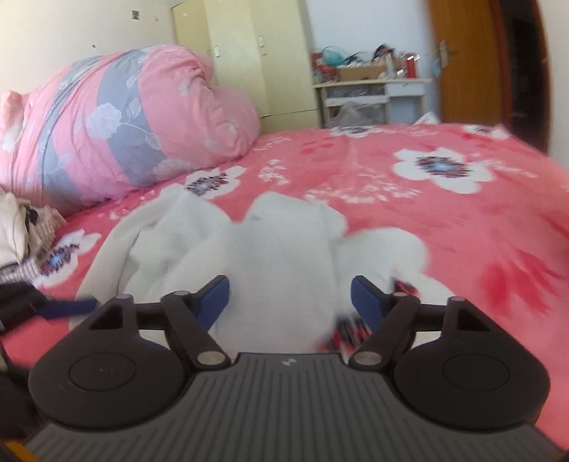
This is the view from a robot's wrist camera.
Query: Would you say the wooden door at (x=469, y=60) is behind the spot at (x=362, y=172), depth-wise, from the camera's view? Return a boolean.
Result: true
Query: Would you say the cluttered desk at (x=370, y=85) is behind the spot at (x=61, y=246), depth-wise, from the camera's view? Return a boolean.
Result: true
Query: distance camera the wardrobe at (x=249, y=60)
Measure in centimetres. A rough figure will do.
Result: The wardrobe at (x=249, y=60) lies at roughly 168 cm from the camera.
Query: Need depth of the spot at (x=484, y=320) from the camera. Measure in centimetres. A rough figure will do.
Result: Measured from the camera, the spot at (x=484, y=320) is 6 cm away.
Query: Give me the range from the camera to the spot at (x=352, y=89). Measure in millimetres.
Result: The spot at (x=352, y=89) appears at a camera distance of 1706 mm.
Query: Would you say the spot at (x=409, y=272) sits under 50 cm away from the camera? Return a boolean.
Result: true
